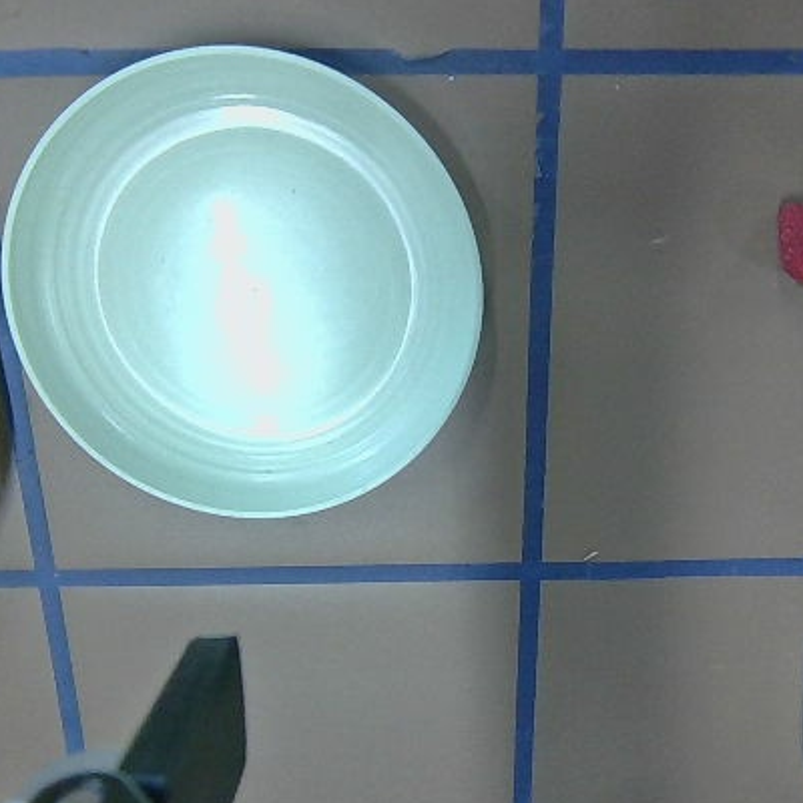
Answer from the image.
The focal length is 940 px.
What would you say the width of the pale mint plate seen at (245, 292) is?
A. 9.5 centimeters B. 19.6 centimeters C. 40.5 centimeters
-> B
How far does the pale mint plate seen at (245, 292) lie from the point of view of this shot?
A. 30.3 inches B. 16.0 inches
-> B
